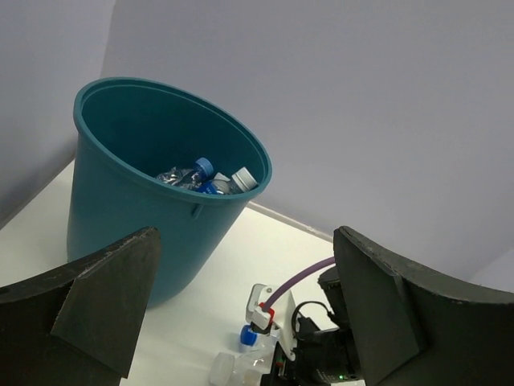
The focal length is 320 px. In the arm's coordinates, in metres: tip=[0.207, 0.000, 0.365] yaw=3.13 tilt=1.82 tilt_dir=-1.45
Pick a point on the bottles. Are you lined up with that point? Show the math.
Bottles: at (205, 172)
Where the gripper would land, going straight down: below the picture
Gap right in the picture ≈ -0.006 m
Gap up in the picture ≈ 0.313 m
Picture right, in the arm's axes = (cos(yaw), sin(yaw)) = (cos(3.13), sin(3.13)) = (-1.000, 0.012)
Picture up, in the arm's axes = (-sin(yaw), cos(yaw)) = (-0.012, -1.000)
Move = gap right · picture right + gap up · picture up = -0.006 · (-1.000, 0.012) + 0.313 · (-0.012, -1.000) = (0.002, -0.313) m
Target = tip + move = (0.207, 0.000) + (0.002, -0.313) = (0.209, -0.313) m
Length of the move = √(0.002² + (-0.313)²) = 0.313 m
Lined up (within 0.02 m)? 0.313 ≥ 0.02, so no
